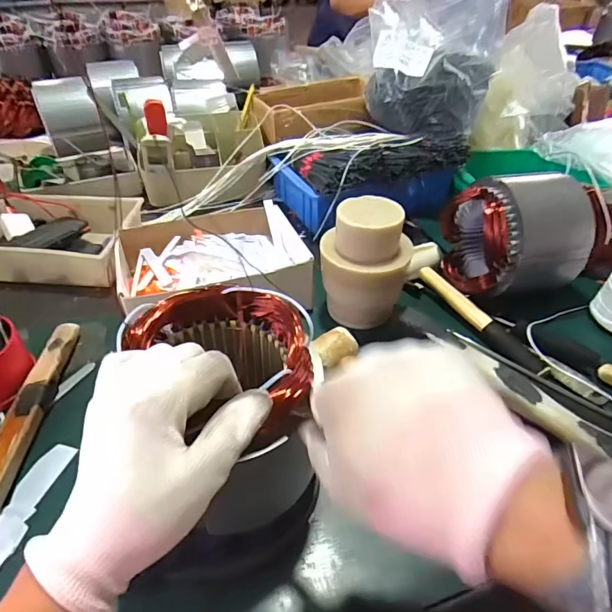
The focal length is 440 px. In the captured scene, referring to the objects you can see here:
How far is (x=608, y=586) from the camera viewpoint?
0.150 meters

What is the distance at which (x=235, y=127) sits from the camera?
0.899 meters

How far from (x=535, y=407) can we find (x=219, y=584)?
346 mm

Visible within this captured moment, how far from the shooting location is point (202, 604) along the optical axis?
335 mm

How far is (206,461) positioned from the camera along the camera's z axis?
222 millimetres

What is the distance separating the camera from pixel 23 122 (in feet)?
3.676

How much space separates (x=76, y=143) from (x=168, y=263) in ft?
1.636

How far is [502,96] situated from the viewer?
90.2 cm

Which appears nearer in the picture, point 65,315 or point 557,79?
point 65,315

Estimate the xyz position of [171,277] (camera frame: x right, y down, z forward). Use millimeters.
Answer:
(-178, -37, 588)

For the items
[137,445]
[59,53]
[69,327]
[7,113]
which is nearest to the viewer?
[137,445]

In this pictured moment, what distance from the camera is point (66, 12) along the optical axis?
1464 millimetres

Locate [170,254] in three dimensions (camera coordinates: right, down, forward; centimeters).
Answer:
(-19.3, -7.2, 63.3)

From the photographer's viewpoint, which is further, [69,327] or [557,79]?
[557,79]

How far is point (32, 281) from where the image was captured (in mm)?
659

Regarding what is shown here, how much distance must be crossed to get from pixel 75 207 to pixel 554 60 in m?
1.006

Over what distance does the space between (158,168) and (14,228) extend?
0.847 ft

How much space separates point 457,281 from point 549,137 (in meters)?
0.449

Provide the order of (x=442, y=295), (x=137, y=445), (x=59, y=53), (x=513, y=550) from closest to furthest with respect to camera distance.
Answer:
(x=513, y=550) → (x=137, y=445) → (x=442, y=295) → (x=59, y=53)

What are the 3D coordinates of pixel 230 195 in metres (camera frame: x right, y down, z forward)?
(-0.140, -0.203, 0.829)

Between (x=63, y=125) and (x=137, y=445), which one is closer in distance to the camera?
(x=137, y=445)

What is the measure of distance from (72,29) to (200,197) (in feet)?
2.988

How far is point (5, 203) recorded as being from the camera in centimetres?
73.6
